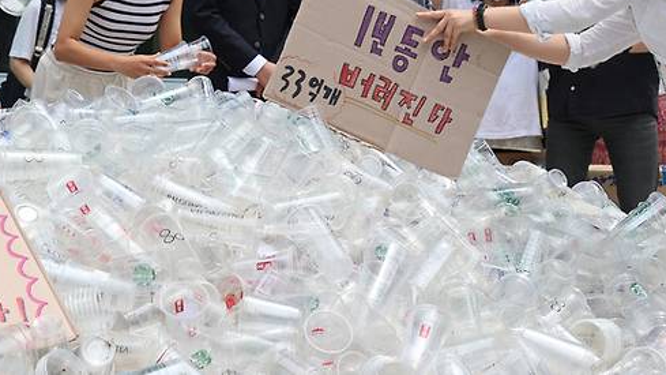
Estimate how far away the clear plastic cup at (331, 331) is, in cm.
247.7
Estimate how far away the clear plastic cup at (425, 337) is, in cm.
255.9
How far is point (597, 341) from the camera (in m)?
2.760
